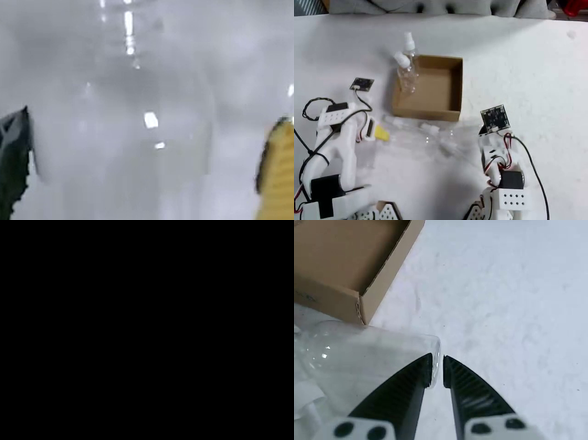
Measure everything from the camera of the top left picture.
(1) what is distance of the uncapped bottle at pixel [124, 167] to the camera
Solution: About 14.0 cm.
(2) What's the z-distance of point [214, 86] from the camera?
Solution: About 14.1 cm.
(3) What's the depth of point [226, 62] in this frame?
Solution: About 13.8 cm.
(4) Point [167, 120] and point [228, 199]: which is further from the camera?
Solution: Point [228, 199].
(5) In this image, is point [18, 78] over 7.2 cm away from the camera?
Solution: Yes.
(6) camera to point [247, 113] distance pls
Solution: About 14.6 cm.
(7) How far does the camera sit from point [159, 177]?
Solution: About 14.3 cm.
